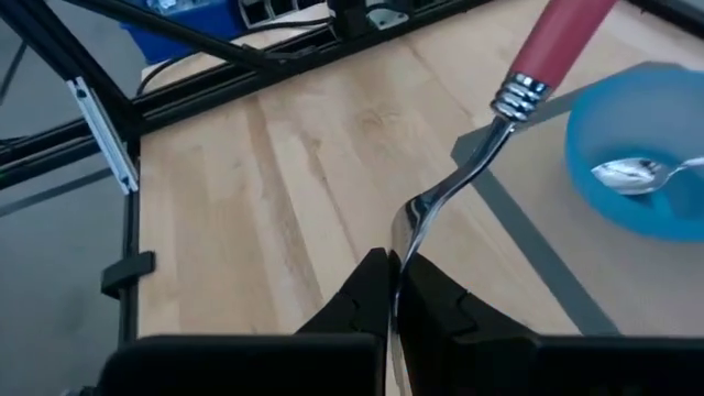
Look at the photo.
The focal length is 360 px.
From the camera's point of view, which is nearer: the point at x=306, y=37 or the spoon at pixel x=631, y=172? Return JSON.
Answer:
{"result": "spoon at pixel x=631, y=172"}
Please tell me the depth of the point at x=366, y=155 as seen from the camera. (in centimetres) Return JSON.
Answer:
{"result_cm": 42.5}
Distance of the point at x=612, y=53 from the lens (centimetres)? Return JSON.
Answer:
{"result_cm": 44.8}
distance the point at x=306, y=37 and the spoon at pixel x=631, y=172
(in centimetres) Return JSON.
Answer:
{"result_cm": 46.7}
What depth does the camera see the point at x=248, y=96 at (centimetres)? Return JSON.
Answer:
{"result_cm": 53.4}
Can you measure the point at x=623, y=310 to the point at x=612, y=53 (centimetres)? Return JSON.
Answer:
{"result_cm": 34.2}
Looking at this photo, is the point at x=50, y=248 farther from the camera than the point at x=178, y=67? Return JSON.
Answer:
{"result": true}
